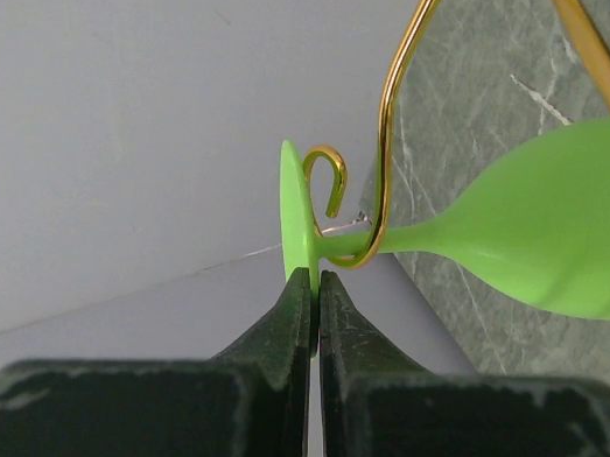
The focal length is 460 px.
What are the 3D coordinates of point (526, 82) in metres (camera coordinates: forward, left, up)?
(0.367, -0.184, 0.121)

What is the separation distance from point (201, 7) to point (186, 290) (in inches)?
12.99

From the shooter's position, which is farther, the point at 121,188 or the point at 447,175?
the point at 447,175

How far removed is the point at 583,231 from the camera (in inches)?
5.30

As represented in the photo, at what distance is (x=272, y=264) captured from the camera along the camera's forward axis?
1.991 feet

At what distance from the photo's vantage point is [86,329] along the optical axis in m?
0.508

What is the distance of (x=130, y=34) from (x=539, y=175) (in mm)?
311

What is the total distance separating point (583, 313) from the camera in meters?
0.150

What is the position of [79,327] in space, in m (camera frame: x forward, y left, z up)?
(0.509, 0.247, -0.108)

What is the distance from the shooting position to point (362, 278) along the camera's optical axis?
2.018 feet

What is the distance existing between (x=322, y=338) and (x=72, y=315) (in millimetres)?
503

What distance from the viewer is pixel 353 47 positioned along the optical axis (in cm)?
43.9

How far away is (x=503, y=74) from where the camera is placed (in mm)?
385

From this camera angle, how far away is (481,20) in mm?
392

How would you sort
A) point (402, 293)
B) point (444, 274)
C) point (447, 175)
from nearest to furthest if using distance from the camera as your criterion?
1. point (447, 175)
2. point (444, 274)
3. point (402, 293)

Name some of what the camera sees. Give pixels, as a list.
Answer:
- scroll-ended wire hook [338, 184]

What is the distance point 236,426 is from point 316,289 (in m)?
0.089

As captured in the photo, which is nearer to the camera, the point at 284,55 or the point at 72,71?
the point at 72,71
